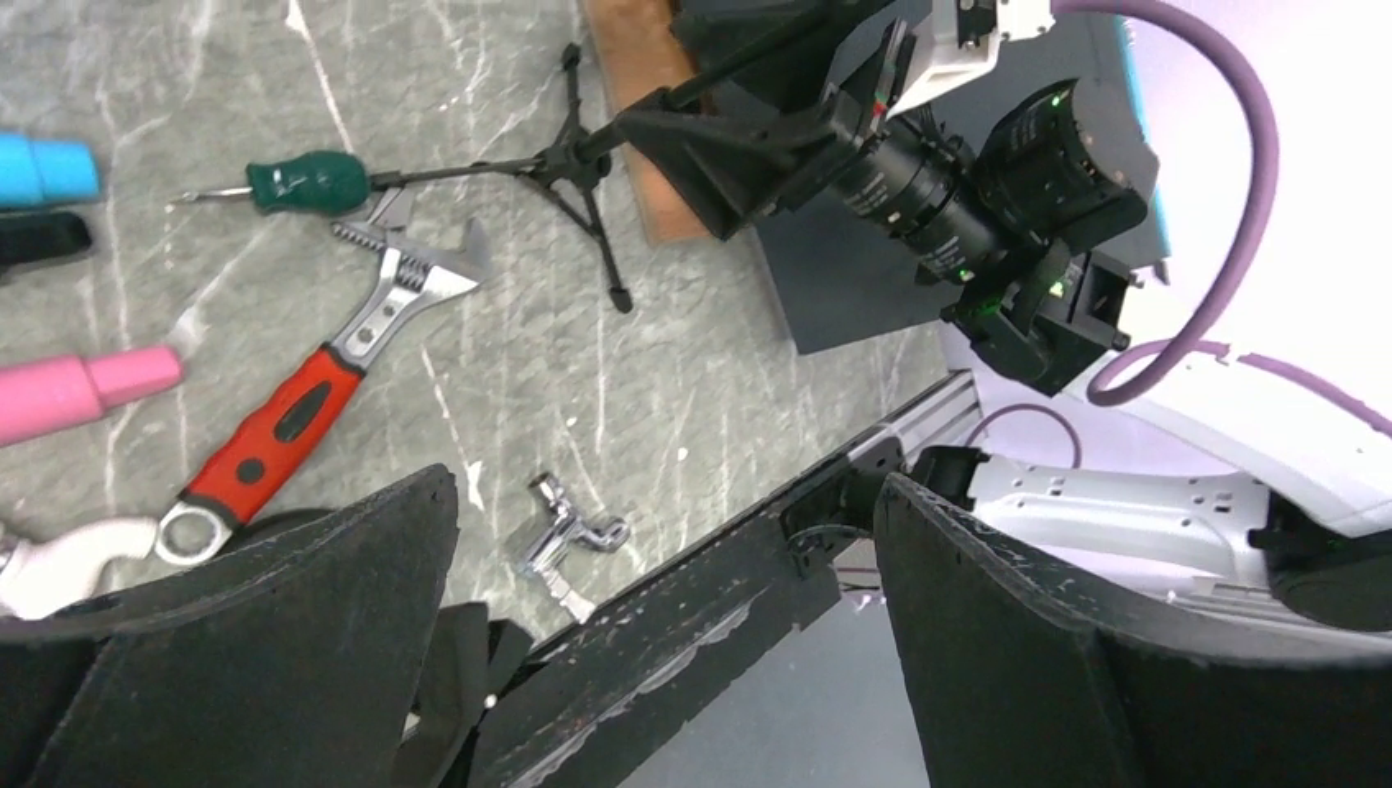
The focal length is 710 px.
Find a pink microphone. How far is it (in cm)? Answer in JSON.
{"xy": [59, 393], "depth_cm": 31.1}
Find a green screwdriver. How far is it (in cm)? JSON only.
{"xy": [320, 181], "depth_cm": 38.8}
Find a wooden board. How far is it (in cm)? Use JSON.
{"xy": [645, 61], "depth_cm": 56.5}
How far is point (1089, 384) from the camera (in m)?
0.392
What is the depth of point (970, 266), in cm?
37.9
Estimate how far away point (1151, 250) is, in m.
0.499
